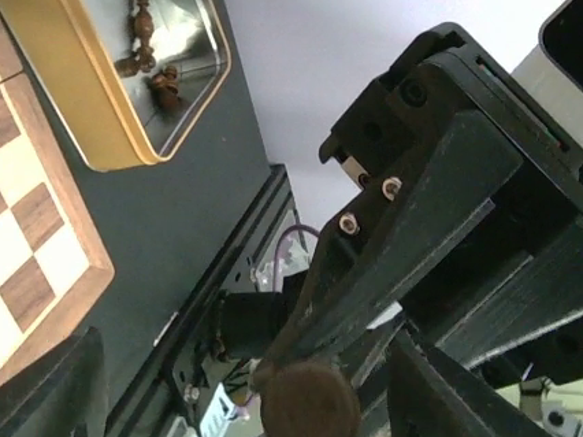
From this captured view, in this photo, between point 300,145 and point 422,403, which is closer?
point 422,403

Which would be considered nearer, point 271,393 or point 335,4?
point 271,393

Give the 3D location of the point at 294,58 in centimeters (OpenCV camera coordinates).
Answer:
(0.4, -21.1, 69.7)

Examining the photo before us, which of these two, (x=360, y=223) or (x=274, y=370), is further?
(x=360, y=223)

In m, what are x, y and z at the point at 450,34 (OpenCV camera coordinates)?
(0.045, -0.052, 0.151)

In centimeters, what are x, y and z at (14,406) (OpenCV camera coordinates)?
(-3.4, 2.3, 6.4)

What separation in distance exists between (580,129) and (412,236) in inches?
3.50

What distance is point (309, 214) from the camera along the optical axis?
0.812 meters

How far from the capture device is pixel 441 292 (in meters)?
0.150

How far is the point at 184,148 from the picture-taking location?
504mm

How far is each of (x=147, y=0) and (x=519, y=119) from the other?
0.377 m

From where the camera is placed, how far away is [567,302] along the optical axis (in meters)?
0.122

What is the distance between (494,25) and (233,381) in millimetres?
496

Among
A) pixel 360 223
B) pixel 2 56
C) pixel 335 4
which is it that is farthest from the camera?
pixel 335 4

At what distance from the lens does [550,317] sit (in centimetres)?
12.0

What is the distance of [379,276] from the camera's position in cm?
11.3

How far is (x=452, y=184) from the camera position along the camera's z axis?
0.123 metres

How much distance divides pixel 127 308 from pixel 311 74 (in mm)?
427

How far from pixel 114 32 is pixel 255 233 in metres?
0.298

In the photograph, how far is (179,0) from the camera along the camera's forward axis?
465mm

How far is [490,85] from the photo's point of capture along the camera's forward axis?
144 millimetres

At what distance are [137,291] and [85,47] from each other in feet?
0.628

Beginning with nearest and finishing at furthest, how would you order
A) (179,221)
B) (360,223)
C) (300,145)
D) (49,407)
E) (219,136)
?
(49,407) → (360,223) → (179,221) → (219,136) → (300,145)
